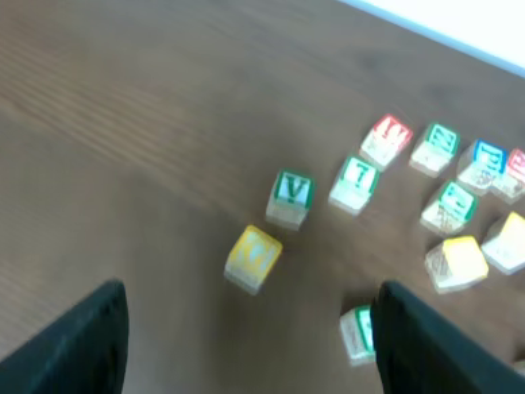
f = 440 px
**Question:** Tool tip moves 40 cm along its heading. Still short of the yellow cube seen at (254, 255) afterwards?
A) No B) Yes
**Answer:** A

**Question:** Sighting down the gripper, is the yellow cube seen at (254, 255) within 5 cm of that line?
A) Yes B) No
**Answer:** B

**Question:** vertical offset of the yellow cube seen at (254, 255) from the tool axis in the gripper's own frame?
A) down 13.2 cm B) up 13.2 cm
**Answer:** A

